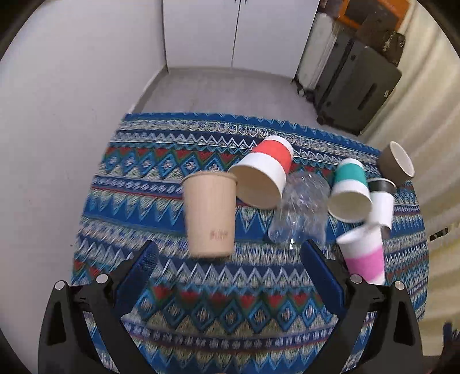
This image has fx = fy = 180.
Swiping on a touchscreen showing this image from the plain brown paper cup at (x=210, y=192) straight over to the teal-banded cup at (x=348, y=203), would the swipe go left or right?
right
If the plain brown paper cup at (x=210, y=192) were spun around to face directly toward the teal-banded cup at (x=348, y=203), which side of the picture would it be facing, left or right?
right
